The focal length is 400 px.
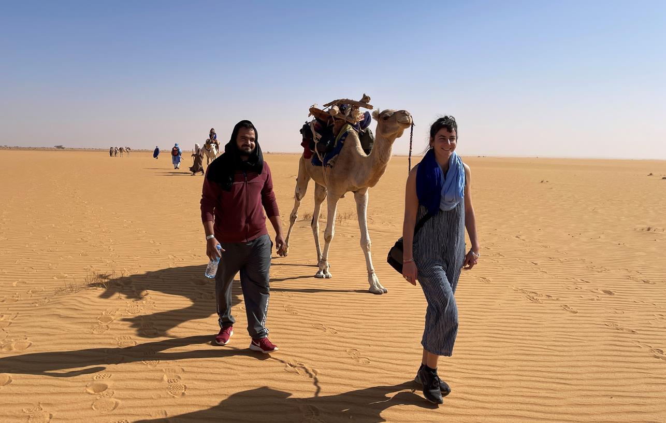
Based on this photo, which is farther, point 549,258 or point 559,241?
point 559,241

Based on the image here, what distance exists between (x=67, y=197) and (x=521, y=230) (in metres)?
16.9

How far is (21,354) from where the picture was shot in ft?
12.9

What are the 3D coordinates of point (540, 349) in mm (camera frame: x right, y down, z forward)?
(2392, 1582, 4613)

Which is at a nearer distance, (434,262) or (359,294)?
(434,262)

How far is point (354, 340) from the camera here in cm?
463

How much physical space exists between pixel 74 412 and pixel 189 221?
9.33m

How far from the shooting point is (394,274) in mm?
7410

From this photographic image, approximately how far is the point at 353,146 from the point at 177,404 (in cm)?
450

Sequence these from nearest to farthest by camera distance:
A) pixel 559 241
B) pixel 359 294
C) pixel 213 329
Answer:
pixel 213 329, pixel 359 294, pixel 559 241

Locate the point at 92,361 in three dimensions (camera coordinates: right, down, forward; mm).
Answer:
(-2302, 1438, 3846)

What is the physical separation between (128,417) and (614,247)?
10.9 metres

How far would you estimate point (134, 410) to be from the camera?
3170 millimetres

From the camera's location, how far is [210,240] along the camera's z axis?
3.70 m

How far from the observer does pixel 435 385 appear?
11.1 feet

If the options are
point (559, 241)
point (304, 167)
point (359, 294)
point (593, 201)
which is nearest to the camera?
point (359, 294)

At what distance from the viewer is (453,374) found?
13.1 feet

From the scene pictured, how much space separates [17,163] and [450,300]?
146ft

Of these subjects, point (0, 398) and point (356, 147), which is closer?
point (0, 398)

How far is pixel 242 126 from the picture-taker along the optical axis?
3730mm

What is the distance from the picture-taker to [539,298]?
249 inches

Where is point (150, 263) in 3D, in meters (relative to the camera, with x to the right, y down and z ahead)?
(-3.44, 0.97, 7.58)

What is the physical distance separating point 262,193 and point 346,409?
2146 millimetres
